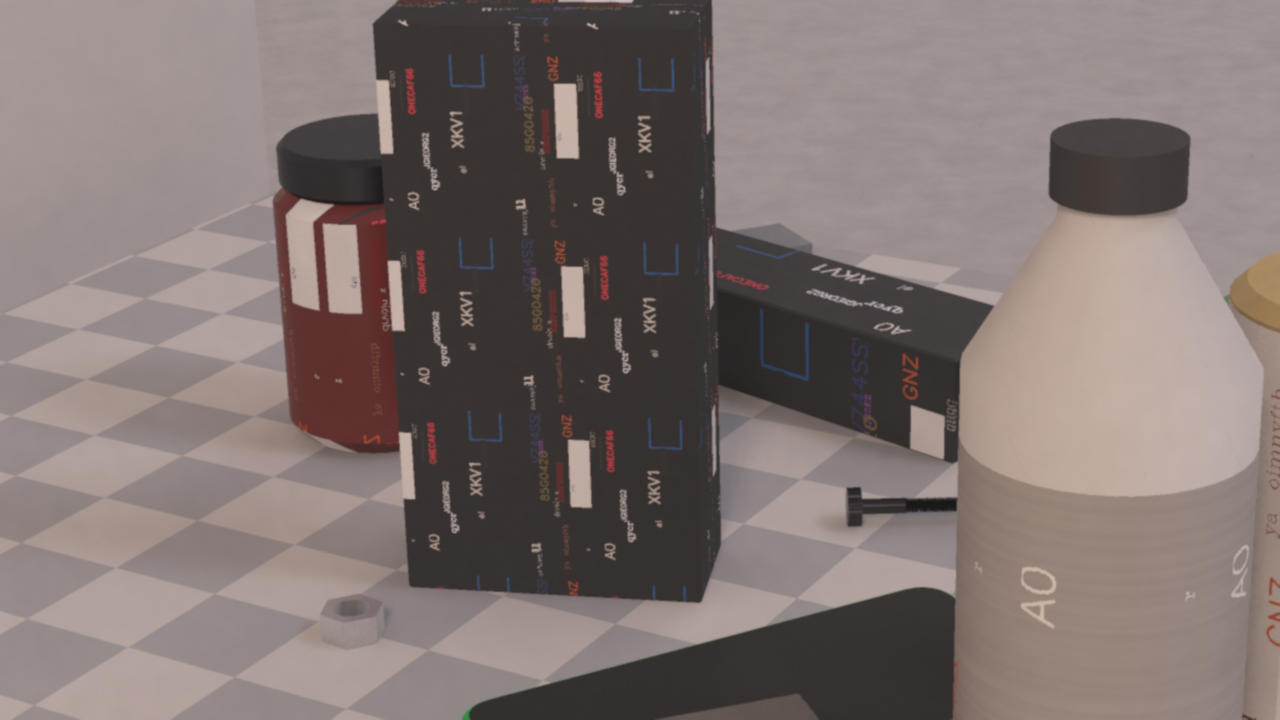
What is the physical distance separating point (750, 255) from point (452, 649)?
24.8 centimetres

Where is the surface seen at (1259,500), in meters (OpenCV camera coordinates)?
(0.149, 0.034, 0.627)

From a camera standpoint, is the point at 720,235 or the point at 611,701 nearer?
the point at 611,701

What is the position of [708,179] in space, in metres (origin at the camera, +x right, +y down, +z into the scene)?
(0.019, -0.051, 0.728)

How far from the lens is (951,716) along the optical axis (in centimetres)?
66.4

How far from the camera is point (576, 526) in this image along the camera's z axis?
0.744 meters

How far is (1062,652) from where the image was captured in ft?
1.883

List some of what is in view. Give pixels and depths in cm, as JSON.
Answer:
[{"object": "bolt", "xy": [891, 505], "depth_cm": 78.9}, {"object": "bottle", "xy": [1107, 458], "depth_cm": 55.5}]

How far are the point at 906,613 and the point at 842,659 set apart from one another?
33 mm

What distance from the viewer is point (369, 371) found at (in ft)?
2.753

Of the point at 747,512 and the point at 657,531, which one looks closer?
the point at 657,531

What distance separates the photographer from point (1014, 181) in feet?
10.774

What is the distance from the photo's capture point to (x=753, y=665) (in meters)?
0.693

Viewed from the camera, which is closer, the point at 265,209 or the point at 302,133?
the point at 302,133

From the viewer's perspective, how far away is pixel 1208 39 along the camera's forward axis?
3925 mm

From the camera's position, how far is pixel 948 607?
0.722 metres

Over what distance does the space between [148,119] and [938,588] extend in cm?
50.2

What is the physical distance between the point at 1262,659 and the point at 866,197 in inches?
103.04
